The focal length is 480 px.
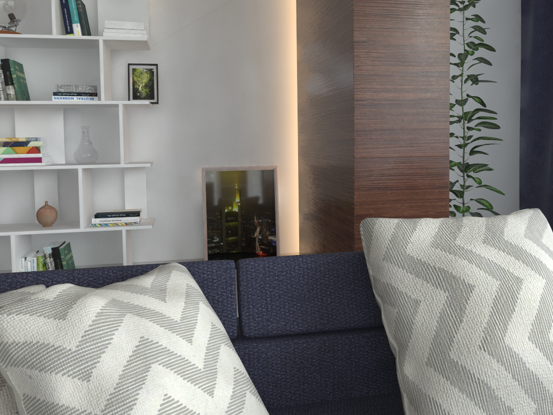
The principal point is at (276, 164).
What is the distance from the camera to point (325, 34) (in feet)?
7.99

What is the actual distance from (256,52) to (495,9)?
1701 mm

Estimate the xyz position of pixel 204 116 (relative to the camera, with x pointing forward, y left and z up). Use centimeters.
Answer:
(309, 46, 31)

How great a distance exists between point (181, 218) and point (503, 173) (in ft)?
7.45

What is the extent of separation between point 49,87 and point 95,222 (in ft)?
2.92

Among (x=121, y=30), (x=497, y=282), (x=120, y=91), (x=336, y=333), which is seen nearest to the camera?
(x=497, y=282)

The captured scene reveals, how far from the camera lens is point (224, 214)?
3.11 metres

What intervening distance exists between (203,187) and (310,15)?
1.26 metres

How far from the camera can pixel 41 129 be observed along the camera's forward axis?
288cm

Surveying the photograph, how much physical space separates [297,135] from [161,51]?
3.40 ft

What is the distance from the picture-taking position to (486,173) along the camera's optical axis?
3.37 metres

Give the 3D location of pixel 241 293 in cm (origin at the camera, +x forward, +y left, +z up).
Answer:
(103, 8, -28)

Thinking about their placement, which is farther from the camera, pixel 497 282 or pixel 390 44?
pixel 390 44

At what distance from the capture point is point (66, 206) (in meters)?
2.96

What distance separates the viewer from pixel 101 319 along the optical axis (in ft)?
2.34

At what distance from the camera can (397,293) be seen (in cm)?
93

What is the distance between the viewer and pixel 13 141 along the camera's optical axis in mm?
2644

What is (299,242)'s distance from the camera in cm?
312

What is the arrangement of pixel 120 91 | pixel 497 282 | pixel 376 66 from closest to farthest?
pixel 497 282, pixel 376 66, pixel 120 91

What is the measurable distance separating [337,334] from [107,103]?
82.2 inches

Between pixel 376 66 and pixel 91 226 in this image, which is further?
pixel 91 226

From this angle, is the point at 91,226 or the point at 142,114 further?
the point at 142,114

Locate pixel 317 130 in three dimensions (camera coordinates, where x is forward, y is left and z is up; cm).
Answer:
(264, -23, 19)
